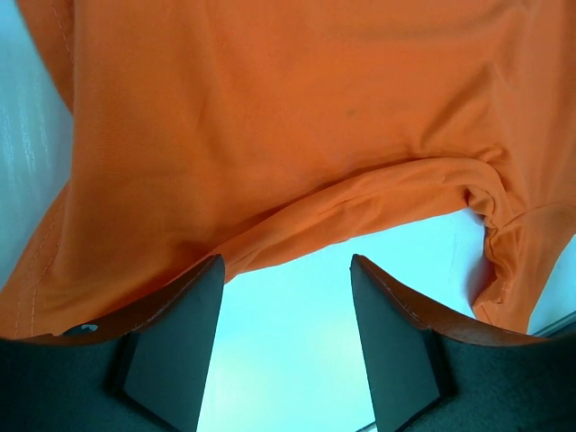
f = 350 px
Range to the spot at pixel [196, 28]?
~153 millimeters.

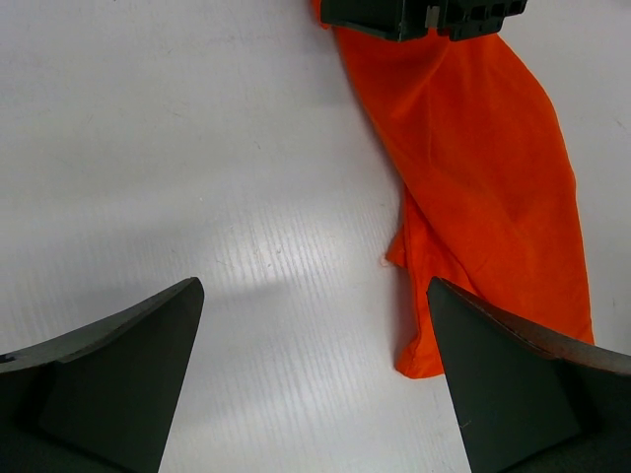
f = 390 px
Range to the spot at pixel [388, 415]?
~273 millimeters.

